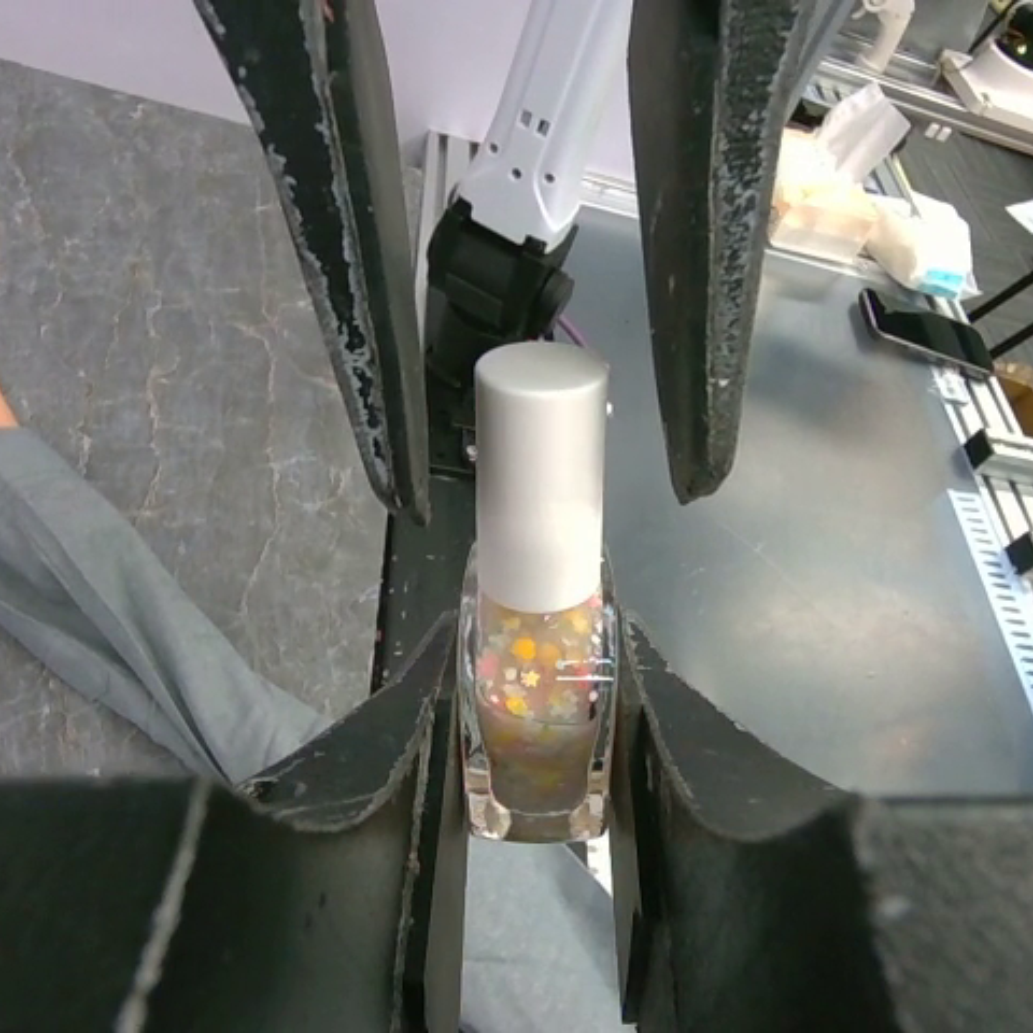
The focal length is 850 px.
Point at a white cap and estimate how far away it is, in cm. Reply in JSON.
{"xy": [543, 388], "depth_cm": 9.3}
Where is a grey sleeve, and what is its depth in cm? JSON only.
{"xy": [3, 515], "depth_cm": 40.7}
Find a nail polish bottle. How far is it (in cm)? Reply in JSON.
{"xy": [536, 614], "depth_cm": 10.7}
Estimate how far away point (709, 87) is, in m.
0.076
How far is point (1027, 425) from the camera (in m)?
1.517
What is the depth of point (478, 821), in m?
0.116
